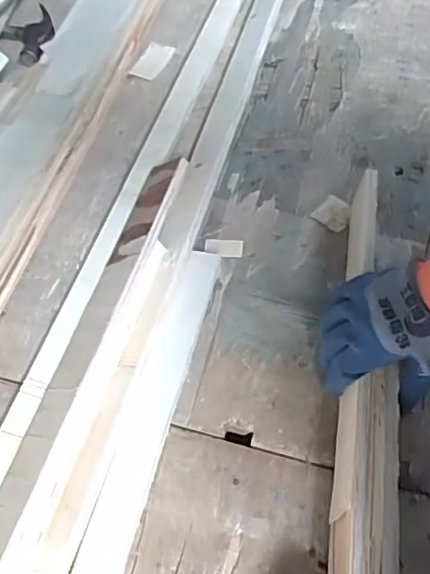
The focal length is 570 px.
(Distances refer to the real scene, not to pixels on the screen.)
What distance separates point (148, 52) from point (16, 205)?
33.4 cm

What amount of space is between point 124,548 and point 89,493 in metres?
0.05

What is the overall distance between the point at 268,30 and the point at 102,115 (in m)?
0.26

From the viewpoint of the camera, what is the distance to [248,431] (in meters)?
0.50

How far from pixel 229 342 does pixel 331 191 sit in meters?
0.22

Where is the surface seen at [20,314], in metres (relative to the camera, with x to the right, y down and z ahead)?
(-0.197, 0.028, 0.567)

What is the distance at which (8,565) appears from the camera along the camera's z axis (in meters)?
0.40

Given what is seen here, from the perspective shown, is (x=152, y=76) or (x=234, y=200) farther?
(x=152, y=76)

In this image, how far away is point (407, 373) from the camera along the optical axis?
47.1cm

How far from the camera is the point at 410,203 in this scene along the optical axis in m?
0.64

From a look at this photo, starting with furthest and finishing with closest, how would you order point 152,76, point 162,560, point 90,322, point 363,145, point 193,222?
point 152,76 → point 363,145 → point 193,222 → point 90,322 → point 162,560

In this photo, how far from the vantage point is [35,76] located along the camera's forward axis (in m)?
0.73

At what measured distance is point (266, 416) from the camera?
0.50 m

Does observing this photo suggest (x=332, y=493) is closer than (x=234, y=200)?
Yes

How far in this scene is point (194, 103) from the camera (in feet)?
2.39

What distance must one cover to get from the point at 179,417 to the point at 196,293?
5.14 inches

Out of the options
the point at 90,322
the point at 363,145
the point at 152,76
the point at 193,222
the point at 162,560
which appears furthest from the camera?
the point at 152,76

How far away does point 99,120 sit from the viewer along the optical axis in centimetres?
70.2

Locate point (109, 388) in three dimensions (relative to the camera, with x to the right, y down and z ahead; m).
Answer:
(-0.091, 0.088, 0.481)

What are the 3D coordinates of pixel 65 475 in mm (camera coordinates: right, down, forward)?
(-119, 150, 438)

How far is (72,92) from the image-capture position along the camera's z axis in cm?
66.7

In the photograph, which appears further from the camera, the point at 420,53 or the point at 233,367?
the point at 420,53

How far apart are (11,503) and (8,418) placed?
89 millimetres
